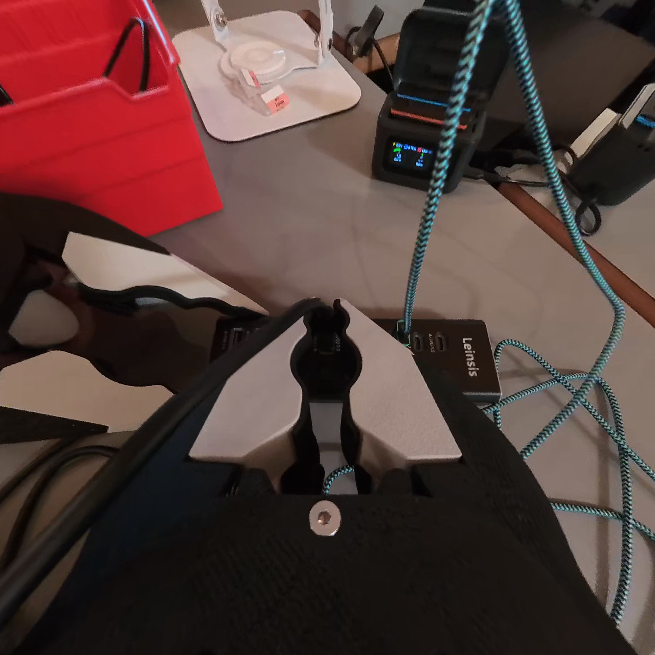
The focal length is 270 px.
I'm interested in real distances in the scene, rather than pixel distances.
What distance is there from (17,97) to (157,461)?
385mm

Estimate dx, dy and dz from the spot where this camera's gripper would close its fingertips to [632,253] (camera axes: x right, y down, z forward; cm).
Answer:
(23.5, -4.4, 5.9)

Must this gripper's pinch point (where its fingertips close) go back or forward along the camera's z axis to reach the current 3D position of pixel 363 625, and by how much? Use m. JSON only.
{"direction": "back", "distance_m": 0.115}

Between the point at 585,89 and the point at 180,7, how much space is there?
0.504 metres

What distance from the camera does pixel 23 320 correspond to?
0.382ft

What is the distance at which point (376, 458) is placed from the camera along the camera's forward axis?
69mm

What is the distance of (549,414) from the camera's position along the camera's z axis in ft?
0.552

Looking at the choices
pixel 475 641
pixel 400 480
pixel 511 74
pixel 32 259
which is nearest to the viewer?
pixel 475 641

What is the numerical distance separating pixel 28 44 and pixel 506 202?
424 millimetres

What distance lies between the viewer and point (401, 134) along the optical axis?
203mm

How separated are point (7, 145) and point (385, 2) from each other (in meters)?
0.485

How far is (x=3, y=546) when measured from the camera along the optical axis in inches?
5.72

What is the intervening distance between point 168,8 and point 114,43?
21.3 centimetres

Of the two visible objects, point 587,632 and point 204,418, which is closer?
point 587,632

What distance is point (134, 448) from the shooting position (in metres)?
0.066

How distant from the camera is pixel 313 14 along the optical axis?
364mm

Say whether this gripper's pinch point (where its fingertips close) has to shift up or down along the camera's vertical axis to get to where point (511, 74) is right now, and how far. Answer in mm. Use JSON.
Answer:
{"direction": "up", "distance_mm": 248}

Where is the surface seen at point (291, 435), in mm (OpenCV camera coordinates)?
(-9, 28, 70)

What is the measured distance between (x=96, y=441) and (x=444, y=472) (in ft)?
0.649

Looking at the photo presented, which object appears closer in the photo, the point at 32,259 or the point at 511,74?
the point at 32,259

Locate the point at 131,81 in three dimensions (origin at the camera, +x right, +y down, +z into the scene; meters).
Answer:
(-0.188, -0.236, 0.264)

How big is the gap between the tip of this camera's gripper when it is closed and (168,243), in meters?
0.155

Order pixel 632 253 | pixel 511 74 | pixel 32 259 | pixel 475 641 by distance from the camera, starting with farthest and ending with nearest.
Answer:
pixel 511 74
pixel 632 253
pixel 32 259
pixel 475 641

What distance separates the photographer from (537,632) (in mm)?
38

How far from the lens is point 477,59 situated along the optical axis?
196mm

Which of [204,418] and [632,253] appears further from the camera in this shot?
[632,253]

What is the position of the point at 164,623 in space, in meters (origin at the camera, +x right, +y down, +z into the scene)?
(-0.023, 0.042, 0.039)
